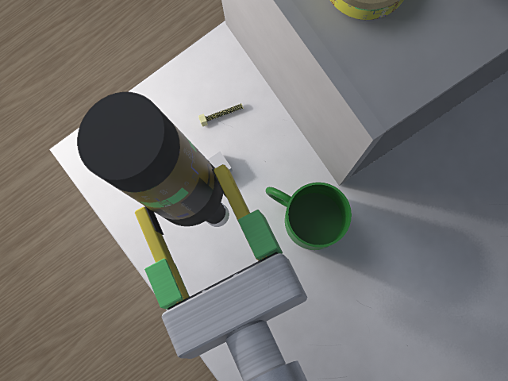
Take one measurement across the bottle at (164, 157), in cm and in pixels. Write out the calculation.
Physical size ≈ 7.1 cm
Opposite edges: (128, 195), (185, 137)
Size in pixels = √((185 - 128)² + (195 - 137)²) = 81 px
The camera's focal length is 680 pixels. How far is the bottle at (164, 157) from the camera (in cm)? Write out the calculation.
Distance = focal length × physical size / size in pixels = 680 × 7.1 / 81 = 59.6 cm
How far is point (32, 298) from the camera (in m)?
1.678
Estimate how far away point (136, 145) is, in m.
0.548
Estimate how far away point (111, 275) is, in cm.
168.0
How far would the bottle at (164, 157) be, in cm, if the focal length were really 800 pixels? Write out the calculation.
Distance = focal length × physical size / size in pixels = 800 × 7.1 / 81 = 70.1 cm
